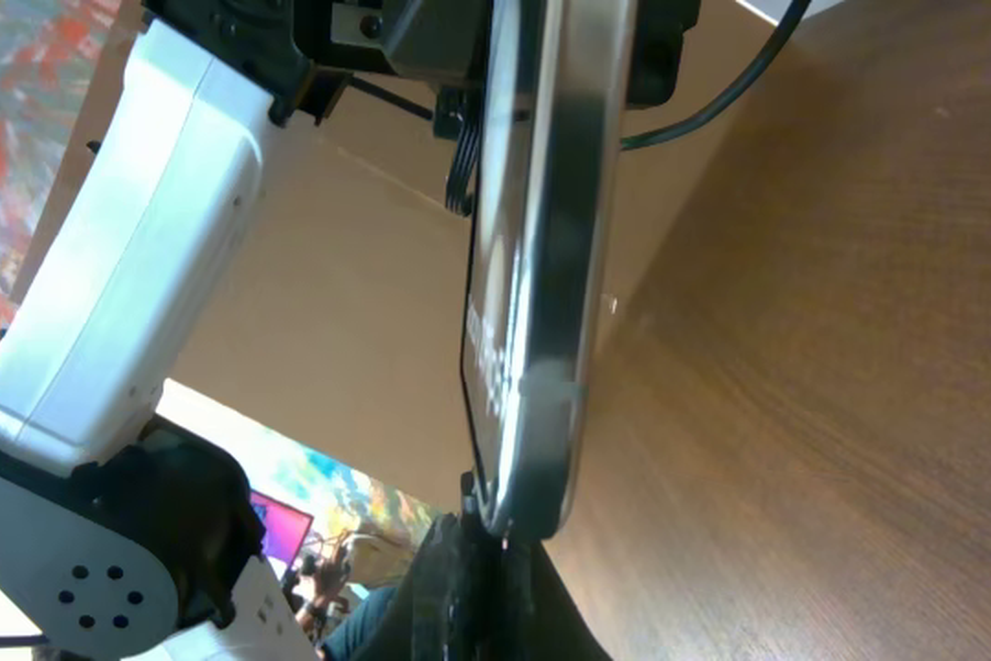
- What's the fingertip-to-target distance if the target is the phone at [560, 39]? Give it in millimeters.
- 75 mm
